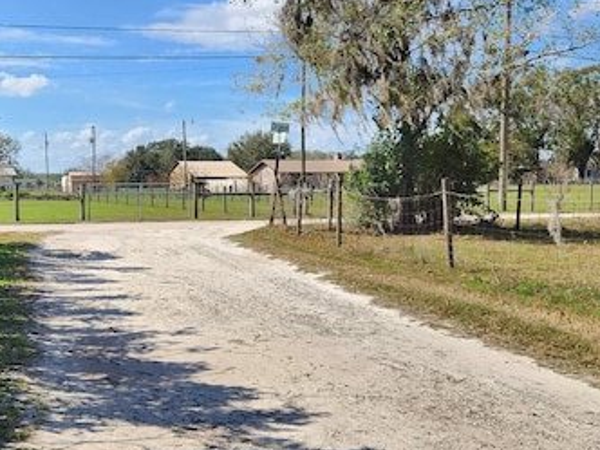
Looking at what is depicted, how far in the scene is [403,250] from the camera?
628 inches

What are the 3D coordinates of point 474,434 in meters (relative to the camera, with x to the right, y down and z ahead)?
(1.09, 1.33, 4.99)

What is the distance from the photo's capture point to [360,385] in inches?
239

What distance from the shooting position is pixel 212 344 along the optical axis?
7354mm

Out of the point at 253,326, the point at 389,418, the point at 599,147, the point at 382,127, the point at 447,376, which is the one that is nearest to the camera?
the point at 389,418

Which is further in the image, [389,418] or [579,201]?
[579,201]

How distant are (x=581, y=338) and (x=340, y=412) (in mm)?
3500

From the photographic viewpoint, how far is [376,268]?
13.4 metres

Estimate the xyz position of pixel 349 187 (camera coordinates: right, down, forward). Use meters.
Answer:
(1.43, -1.12, 22.94)

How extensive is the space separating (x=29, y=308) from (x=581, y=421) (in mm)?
6309

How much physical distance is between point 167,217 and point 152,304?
22.8 meters

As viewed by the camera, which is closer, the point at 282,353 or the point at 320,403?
the point at 320,403

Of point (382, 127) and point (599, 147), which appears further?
point (599, 147)

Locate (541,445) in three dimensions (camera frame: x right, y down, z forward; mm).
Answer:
(1451, 1344, 4856)

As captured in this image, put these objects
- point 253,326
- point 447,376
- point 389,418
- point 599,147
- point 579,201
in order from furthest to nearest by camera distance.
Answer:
point 599,147 > point 579,201 > point 253,326 > point 447,376 > point 389,418

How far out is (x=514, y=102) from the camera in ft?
75.7

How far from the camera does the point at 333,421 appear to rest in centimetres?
510

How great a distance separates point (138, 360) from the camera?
6620mm

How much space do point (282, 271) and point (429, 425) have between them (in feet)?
27.5

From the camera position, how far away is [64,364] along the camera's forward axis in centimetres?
636

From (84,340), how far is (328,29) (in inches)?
633

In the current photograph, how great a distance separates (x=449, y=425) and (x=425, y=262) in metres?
8.58

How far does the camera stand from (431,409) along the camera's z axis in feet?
18.1
